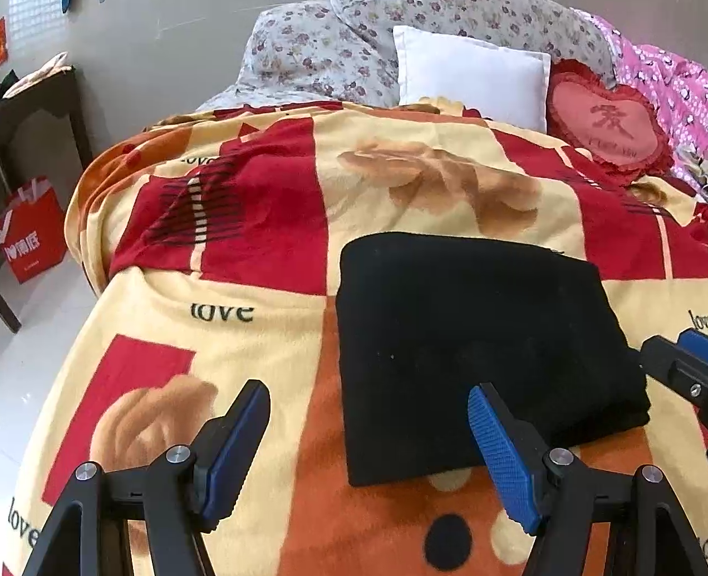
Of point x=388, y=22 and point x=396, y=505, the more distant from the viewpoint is point x=388, y=22.
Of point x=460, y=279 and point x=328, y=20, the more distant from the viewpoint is point x=328, y=20.
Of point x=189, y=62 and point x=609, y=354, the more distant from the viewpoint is point x=189, y=62.
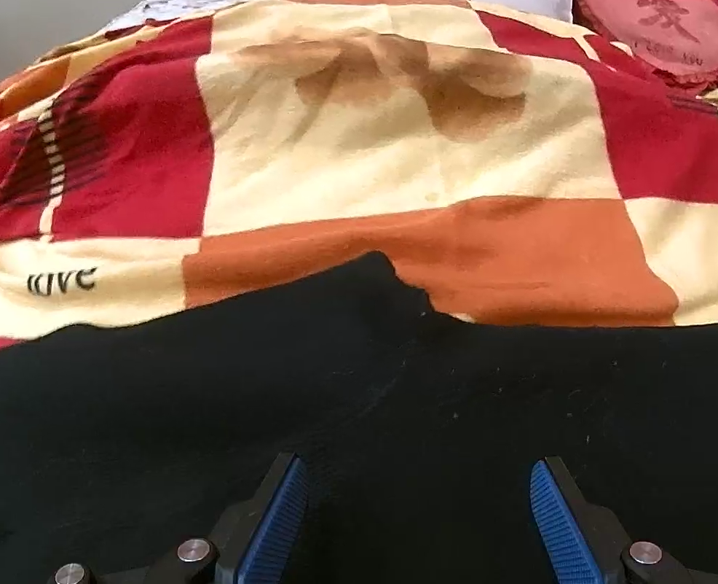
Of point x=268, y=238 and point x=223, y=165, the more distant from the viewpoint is point x=223, y=165.
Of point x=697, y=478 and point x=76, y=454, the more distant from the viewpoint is point x=76, y=454.
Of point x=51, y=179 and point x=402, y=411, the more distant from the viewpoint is point x=51, y=179.
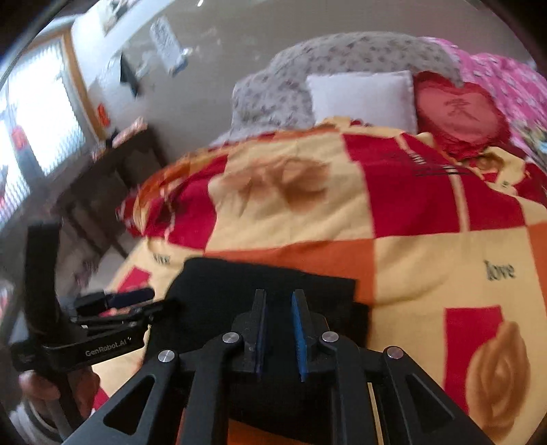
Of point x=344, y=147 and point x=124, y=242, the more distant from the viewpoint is point x=124, y=242.
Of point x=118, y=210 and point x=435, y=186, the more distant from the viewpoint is point x=118, y=210.
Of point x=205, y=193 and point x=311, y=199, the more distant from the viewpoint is point x=205, y=193.
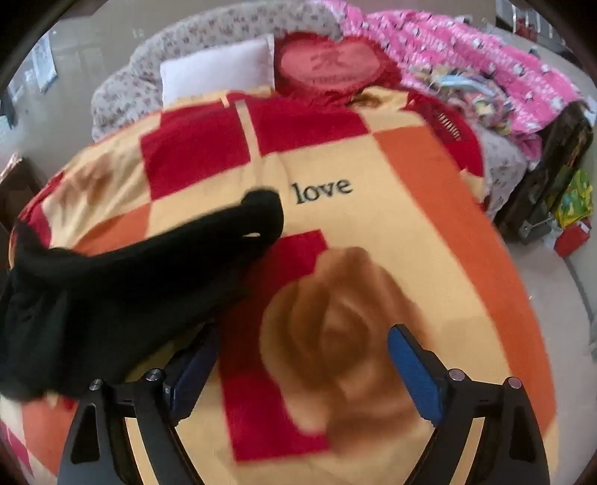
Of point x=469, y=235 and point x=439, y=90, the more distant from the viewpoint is point x=439, y=90.
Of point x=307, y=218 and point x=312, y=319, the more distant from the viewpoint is point x=307, y=218.
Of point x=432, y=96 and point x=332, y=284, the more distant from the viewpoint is point x=432, y=96.
